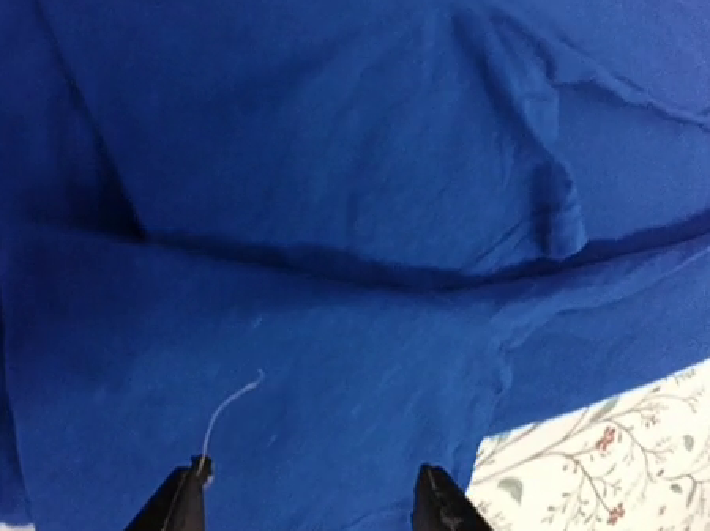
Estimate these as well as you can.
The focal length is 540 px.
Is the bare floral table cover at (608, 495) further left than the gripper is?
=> nope
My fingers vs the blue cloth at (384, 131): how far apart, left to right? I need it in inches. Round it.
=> Maybe 1in right.
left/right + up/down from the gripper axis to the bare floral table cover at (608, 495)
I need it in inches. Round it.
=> It's 7in right and 7in down in the gripper's frame.
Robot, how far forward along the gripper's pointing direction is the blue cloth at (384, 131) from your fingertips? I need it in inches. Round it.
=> About 5in, forward only.
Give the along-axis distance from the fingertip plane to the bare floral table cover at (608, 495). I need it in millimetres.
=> About 104mm along the axis.
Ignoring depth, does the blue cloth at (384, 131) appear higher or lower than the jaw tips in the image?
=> The blue cloth at (384, 131) is higher in the image.
